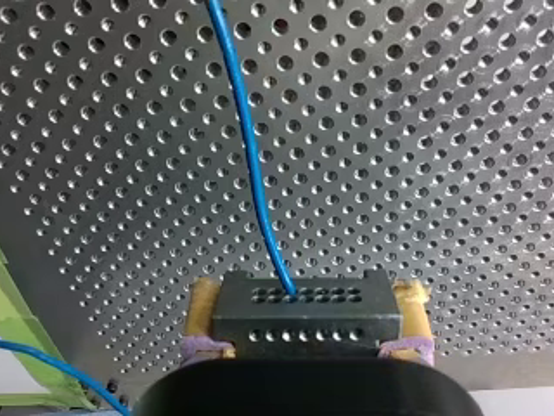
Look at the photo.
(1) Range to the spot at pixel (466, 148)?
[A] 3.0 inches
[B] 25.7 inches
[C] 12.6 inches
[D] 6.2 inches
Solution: C
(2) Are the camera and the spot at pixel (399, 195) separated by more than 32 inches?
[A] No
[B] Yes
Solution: A
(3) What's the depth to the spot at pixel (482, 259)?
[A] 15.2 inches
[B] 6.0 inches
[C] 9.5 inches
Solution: A
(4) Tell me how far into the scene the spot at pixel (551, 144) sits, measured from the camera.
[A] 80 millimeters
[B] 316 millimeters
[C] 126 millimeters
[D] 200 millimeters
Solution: B
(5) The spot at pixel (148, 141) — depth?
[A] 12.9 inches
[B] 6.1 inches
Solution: A
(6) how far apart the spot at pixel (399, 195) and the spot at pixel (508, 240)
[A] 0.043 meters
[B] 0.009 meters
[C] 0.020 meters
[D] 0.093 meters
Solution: D
